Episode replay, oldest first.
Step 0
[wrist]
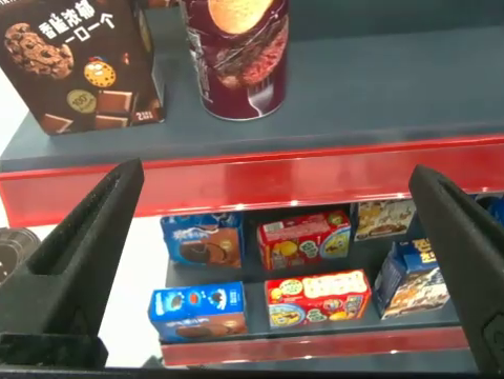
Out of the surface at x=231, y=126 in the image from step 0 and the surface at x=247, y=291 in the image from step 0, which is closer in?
the surface at x=231, y=126 in the image from step 0
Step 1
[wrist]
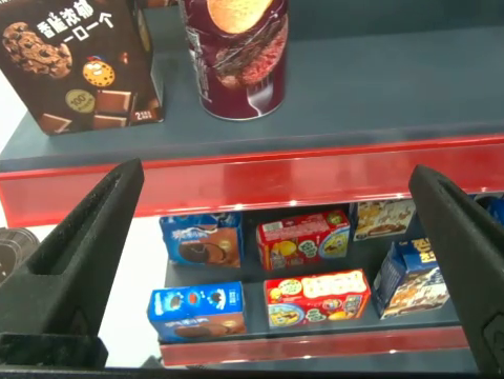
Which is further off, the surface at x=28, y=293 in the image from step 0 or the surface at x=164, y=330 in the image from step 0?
the surface at x=164, y=330 in the image from step 0
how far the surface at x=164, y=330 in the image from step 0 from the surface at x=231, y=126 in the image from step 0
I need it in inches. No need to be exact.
15 inches
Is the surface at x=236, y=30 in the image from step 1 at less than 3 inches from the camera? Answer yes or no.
no
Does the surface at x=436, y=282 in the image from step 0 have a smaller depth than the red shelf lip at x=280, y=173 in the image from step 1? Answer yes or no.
no
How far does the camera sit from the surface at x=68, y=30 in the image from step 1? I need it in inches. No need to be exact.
8 inches
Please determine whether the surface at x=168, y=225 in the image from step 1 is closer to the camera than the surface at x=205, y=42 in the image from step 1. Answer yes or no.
no
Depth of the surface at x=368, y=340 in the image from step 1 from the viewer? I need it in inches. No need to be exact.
22 inches
